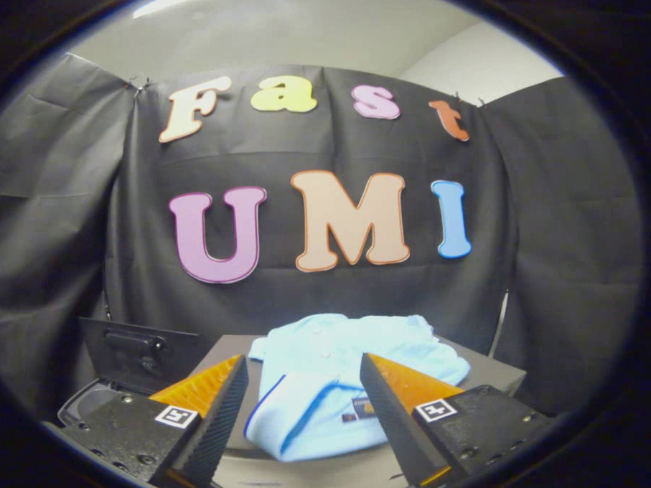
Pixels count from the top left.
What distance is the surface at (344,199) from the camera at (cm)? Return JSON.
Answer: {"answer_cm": 64.2}
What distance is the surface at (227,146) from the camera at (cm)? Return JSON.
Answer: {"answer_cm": 60.6}
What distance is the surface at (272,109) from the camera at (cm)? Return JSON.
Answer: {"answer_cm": 63.8}
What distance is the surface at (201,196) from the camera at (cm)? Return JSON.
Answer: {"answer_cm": 59.8}
